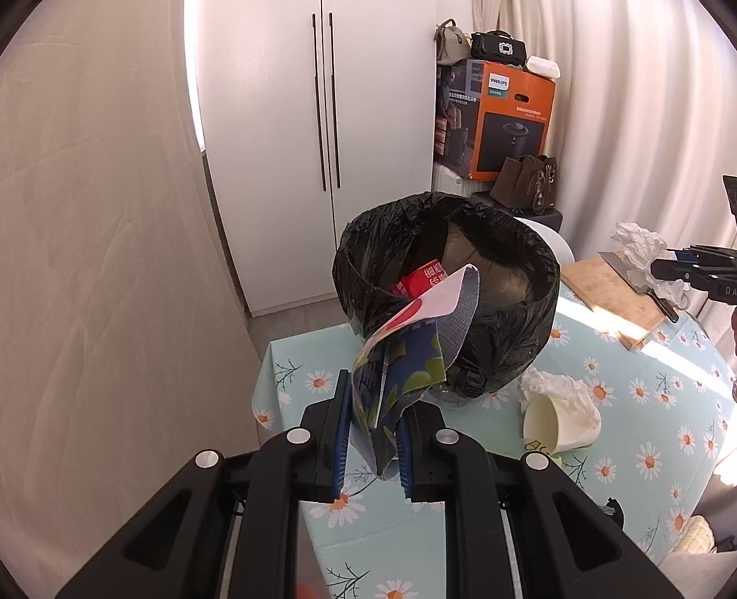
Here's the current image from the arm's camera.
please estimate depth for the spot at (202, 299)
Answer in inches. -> about 28.8 inches
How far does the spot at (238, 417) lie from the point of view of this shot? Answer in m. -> about 0.780 metres
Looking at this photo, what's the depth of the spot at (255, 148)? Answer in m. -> about 1.013 metres
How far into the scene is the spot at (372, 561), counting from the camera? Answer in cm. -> about 21.4 centimetres
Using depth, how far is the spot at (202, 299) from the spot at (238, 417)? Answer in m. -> about 0.360 metres
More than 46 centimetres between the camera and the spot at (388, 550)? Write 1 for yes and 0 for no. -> 0
